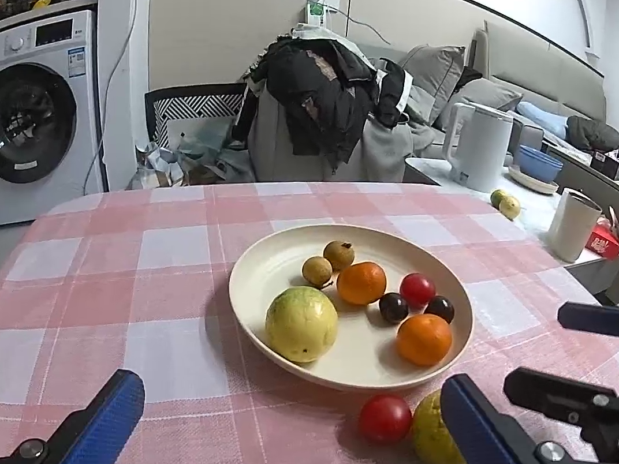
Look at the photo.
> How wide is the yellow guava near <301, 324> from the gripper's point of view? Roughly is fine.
Approximately 6 centimetres.
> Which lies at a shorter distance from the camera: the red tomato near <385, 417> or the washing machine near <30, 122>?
the red tomato
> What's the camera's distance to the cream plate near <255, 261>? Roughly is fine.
The camera is 37 centimetres from the cream plate near <255, 261>.
